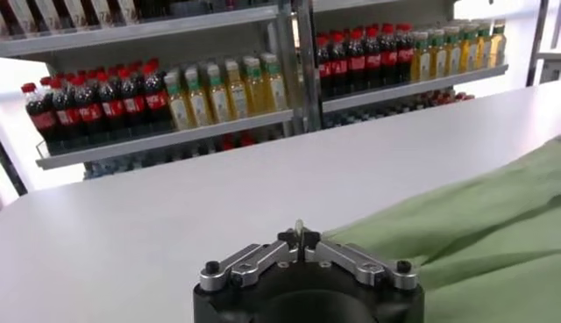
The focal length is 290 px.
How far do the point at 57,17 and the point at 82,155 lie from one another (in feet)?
1.414

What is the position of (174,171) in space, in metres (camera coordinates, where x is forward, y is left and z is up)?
(0.489, 0.179, -0.009)

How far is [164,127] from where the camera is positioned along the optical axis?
1038 mm

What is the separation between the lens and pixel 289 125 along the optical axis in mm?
1330

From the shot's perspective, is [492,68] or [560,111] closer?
[560,111]

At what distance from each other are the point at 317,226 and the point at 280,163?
0.175 metres

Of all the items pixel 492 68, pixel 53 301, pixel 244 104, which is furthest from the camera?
pixel 492 68

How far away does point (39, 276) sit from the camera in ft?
0.965

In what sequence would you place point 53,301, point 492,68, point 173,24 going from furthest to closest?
point 492,68 → point 173,24 → point 53,301

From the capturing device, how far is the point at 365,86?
1.166 metres

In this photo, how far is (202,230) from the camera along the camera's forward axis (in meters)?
0.329

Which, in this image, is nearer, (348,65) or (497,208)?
(497,208)

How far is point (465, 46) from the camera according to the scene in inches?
46.83

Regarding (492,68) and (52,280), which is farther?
(492,68)

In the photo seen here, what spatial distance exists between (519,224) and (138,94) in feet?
3.418

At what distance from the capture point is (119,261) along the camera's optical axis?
29.9cm

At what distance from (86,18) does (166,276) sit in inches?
38.67

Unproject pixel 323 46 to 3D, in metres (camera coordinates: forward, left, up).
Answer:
(1.065, -0.160, 0.442)

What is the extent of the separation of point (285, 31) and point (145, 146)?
2.072 feet

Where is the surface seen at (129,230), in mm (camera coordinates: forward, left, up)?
(349, 184, -78)

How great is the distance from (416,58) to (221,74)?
785mm

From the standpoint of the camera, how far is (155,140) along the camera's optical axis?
101.2 centimetres

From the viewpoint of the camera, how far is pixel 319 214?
0.325m
